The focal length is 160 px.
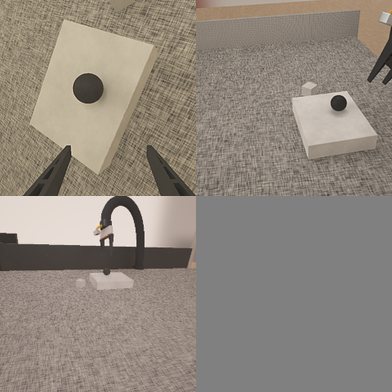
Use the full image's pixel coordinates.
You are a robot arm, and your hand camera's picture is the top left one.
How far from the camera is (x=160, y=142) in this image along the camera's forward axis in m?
0.231

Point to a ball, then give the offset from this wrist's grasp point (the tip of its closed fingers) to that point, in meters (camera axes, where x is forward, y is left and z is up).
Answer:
(88, 88), offset (0.068, 0.021, 0.056)

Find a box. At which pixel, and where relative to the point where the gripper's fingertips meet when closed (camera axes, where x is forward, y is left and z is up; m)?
(117,102), offset (0.091, -0.019, 0.038)

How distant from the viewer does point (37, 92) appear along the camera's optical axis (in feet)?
1.184

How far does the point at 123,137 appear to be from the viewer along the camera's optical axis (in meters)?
0.261

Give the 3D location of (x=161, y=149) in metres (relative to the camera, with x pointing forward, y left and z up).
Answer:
(0.231, -0.097, -0.080)

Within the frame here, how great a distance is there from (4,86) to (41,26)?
7.27 inches

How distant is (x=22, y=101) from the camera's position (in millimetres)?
385

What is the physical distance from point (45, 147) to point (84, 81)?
0.716ft

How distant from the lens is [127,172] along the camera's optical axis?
25.6cm

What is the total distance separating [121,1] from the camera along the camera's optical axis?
0.812 ft

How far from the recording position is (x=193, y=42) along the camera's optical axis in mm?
213

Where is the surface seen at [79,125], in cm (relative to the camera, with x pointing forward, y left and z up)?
(25.2, 3.0, -4.4)

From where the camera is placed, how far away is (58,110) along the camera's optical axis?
274mm
